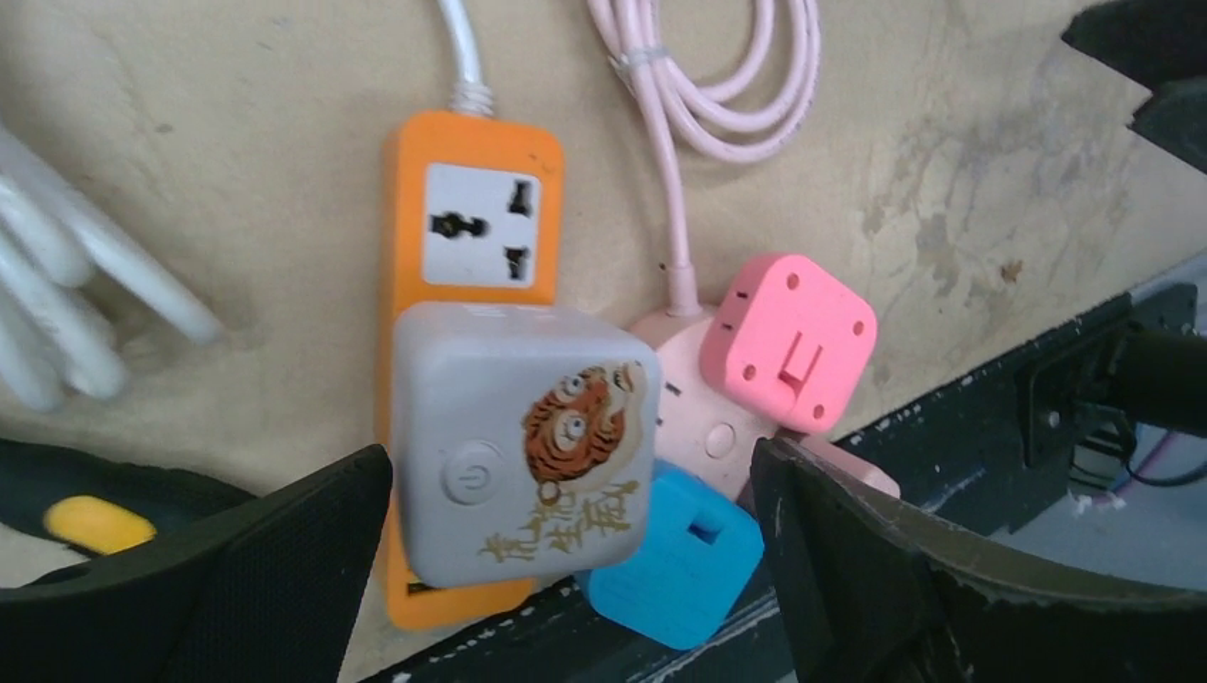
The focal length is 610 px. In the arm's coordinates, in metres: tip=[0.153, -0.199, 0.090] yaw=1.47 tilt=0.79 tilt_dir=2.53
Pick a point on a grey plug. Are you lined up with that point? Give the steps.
Grey plug: pixel (520, 441)
Spot straight below the gripper: (580, 447)
Offset right in the picture ≈ -0.019 m
Offset up in the picture ≈ 0.007 m
Picture right, in the arm's axes = (cos(yaw), sin(yaw)) = (cos(1.47), sin(1.47)) = (0.101, 0.995)
Picture up, in the arm's axes = (-sin(yaw), cos(yaw)) = (-0.995, 0.101)
Move = offset right · picture right + offset up · picture up = -0.019 · (0.101, 0.995) + 0.007 · (-0.995, 0.101) = (-0.009, -0.018) m
New position = tip + move = (0.153, -0.199) + (-0.009, -0.018) = (0.144, -0.217) m
Length of the move = √((-0.009)² + (-0.018)²) = 0.02012 m
Lined up (within 0.02 m)? 0.02012 ≥ 0.02, so no
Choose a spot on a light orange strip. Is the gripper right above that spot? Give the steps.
Light orange strip: pixel (477, 235)
Spot straight below the gripper: (580, 447)
Offset right in the picture ≈ -0.011 m
Offset up in the picture ≈ 0.050 m
Picture right, in the arm's axes = (cos(yaw), sin(yaw)) = (cos(1.47), sin(1.47)) = (0.101, 0.995)
Picture up, in the arm's axes = (-sin(yaw), cos(yaw)) = (-0.995, 0.101)
Move = offset right · picture right + offset up · picture up = -0.011 · (0.101, 0.995) + 0.050 · (-0.995, 0.101) = (-0.051, -0.006) m
New position = tip + move = (0.153, -0.199) + (-0.051, -0.006) = (0.102, -0.205) m
Length of the move = √((-0.051)² + (-0.006)²) = 0.051 m
Lined up (within 0.02 m)? 0.051 ≥ 0.02, so no
